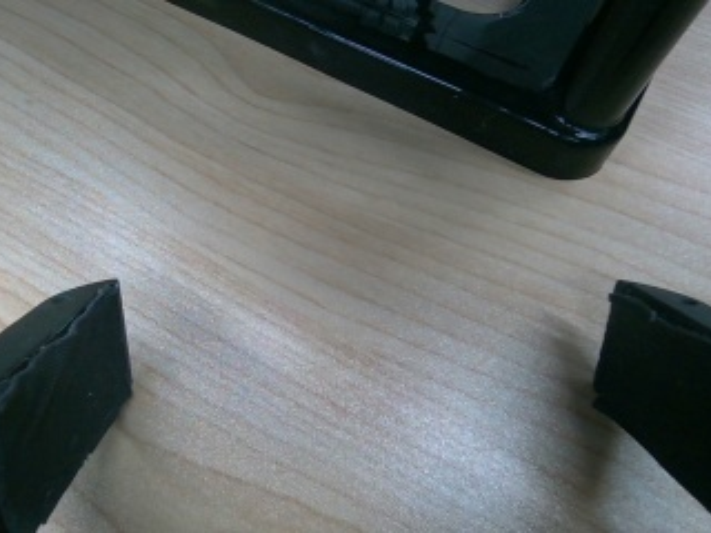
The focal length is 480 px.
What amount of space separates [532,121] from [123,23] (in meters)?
0.12

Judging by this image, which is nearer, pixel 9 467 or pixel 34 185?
pixel 9 467

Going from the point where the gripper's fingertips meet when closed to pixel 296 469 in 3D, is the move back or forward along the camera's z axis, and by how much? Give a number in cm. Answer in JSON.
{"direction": "back", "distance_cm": 2.4}

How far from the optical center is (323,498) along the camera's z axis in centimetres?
8.6

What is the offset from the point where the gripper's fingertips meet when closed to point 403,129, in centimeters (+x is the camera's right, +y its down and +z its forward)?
(1.2, -4.2, 1.4)

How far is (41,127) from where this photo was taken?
0.396 ft

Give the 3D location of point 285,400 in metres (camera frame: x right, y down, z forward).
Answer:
(-0.014, 0.026, 0.094)

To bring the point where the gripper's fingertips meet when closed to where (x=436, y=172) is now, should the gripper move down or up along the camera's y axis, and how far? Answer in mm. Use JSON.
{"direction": "up", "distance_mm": 30}

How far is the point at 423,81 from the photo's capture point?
12.0 centimetres

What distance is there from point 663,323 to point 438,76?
0.07m

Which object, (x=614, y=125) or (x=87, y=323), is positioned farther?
(x=614, y=125)

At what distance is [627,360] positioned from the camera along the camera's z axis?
0.08 meters

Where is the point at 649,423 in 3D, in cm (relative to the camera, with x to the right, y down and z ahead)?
(4.5, 2.4, 7.8)

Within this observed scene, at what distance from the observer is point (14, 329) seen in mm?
62

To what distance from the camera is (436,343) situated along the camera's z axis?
10.1 cm

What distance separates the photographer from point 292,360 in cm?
9.7

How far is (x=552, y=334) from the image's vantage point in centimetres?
10.4

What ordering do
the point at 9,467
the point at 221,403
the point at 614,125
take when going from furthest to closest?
the point at 614,125
the point at 221,403
the point at 9,467

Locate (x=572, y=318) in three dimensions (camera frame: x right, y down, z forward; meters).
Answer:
(0.045, 0.011, 0.105)

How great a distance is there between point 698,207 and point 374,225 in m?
0.08

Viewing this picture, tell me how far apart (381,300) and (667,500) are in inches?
2.47

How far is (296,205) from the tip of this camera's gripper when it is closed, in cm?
2.5

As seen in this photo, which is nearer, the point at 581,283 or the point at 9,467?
the point at 9,467

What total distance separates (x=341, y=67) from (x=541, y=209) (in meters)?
0.06

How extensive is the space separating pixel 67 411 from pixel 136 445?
0.092 ft

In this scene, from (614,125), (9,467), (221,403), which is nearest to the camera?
(9,467)

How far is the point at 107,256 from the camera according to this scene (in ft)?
0.34
